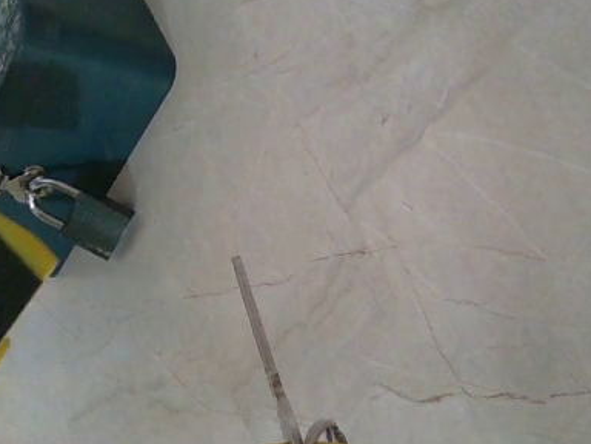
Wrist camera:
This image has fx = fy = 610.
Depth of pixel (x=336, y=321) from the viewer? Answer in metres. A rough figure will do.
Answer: 0.21 m
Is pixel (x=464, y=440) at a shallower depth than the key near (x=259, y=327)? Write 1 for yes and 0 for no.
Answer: 1
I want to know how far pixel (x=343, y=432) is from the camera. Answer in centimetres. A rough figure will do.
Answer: 21 cm
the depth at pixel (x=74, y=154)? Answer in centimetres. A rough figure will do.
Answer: 30 cm
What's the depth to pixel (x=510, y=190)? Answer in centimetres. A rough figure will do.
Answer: 17 cm
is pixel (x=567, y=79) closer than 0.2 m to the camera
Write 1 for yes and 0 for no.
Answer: 1
